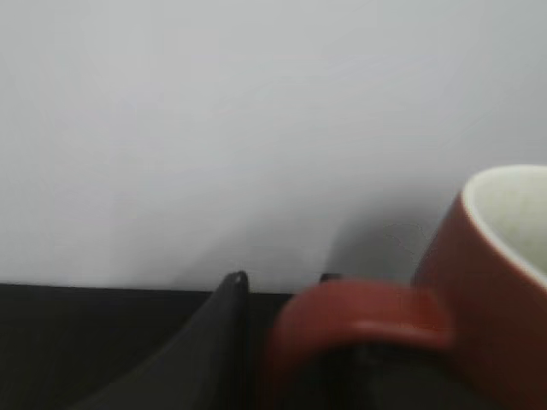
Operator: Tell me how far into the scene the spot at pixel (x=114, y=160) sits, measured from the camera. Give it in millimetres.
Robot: Close to 160 mm.
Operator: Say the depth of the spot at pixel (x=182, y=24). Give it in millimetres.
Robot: About 137 mm.
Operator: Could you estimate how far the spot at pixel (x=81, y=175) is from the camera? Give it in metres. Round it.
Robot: I'd estimate 0.16 m.
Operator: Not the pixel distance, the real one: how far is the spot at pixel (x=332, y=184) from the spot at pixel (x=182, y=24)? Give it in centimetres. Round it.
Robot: They're about 8 cm apart.
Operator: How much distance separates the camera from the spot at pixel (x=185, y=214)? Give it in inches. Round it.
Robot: It's about 7 in away.
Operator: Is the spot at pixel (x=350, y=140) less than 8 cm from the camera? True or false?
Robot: false
